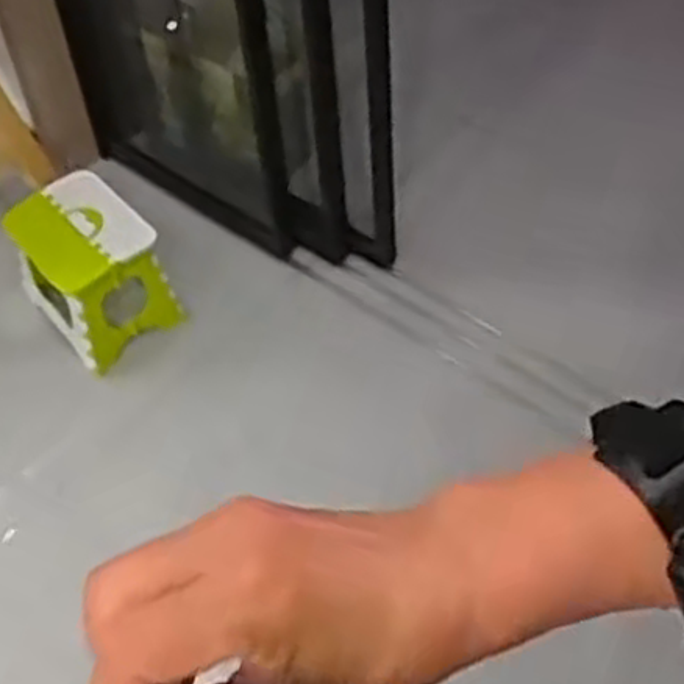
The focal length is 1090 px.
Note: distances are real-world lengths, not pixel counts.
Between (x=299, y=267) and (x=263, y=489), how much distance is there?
0.463 meters

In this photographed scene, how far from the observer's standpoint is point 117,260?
5.428ft

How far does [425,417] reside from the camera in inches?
64.51

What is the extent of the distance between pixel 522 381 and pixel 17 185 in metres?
0.952

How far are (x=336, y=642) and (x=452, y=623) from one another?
1.67 inches

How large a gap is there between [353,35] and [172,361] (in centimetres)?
60.4

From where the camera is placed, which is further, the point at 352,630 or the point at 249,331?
the point at 249,331

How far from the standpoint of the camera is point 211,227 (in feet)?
6.244

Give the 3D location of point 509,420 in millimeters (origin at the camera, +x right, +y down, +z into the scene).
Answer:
(249, 115, 1681)

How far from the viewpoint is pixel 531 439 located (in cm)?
166.8

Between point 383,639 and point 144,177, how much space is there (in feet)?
5.743

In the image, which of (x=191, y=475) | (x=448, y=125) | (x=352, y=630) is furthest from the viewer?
(x=448, y=125)

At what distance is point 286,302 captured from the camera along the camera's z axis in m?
1.769

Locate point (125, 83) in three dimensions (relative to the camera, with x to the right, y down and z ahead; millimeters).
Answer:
(-424, -506, 2083)

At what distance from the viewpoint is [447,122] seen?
6.775 feet

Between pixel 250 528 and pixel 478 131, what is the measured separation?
183.1cm

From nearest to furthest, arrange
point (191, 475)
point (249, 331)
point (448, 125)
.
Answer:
point (191, 475), point (249, 331), point (448, 125)

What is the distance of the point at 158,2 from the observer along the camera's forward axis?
6.663ft

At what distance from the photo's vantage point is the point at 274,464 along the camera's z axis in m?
1.556

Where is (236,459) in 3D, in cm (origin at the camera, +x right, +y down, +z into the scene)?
(-14.9, 16.4, 155.4)

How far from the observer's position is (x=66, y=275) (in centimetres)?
166.6

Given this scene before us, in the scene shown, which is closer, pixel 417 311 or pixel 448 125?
pixel 417 311

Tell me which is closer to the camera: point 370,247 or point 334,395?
point 334,395
